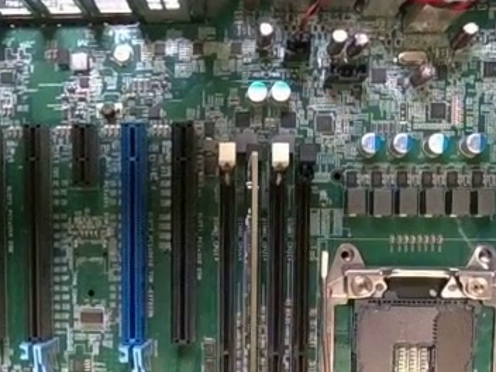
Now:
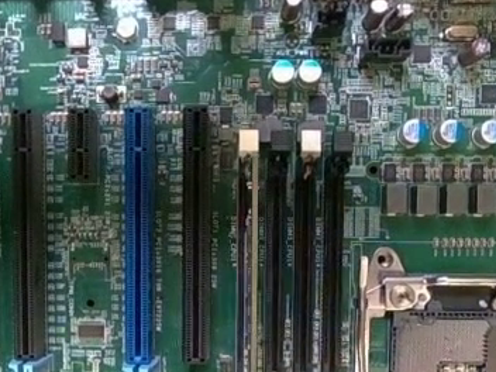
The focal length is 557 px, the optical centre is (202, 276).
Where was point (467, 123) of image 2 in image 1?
[418, 135]
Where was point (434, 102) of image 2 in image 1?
[389, 117]
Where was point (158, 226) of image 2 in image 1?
[150, 225]
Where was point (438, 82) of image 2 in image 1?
[393, 100]
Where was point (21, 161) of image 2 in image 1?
[31, 169]
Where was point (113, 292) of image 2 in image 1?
[111, 283]
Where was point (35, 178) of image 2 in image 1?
[43, 183]
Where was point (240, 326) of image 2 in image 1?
[221, 312]
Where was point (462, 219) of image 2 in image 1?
[415, 219]
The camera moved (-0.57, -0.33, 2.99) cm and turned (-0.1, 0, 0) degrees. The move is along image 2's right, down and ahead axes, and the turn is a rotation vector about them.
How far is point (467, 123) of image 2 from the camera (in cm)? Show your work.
Match in image 1: (418, 135)
Lens distortion: small
With the camera's turn undone = (418, 135) rotated by (0.1, 0, 0) degrees = (418, 134)
Disparity in x = 418 - 467 = -49 px
Pixels from centre = 418 - 202 = 216 px
Depth = (focal length × move right - pixels from centre × move ahead) / disparity = (557 × (-0.57) - 216 × 2.99) / (-49) = (-317.49 - 645.84) / (-49) = -963.33 / (-49) = 19.7 cm
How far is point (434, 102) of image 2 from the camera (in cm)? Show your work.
Match in image 1: (389, 117)
Lens distortion: small
With the camera's turn undone = (389, 117) rotated by (0.1, 0, 0) degrees = (389, 116)
Disparity in x = 389 - 434 = -45 px
Pixels from centre = 389 - 202 = 187 px
Depth = (focal length × move right - pixels from centre × move ahead) / disparity = (557 × (-0.57) - 187 × 2.99) / (-45) = (-317.49 - 559.13) / (-45) = -876.62 / (-45) = 19.5 cm
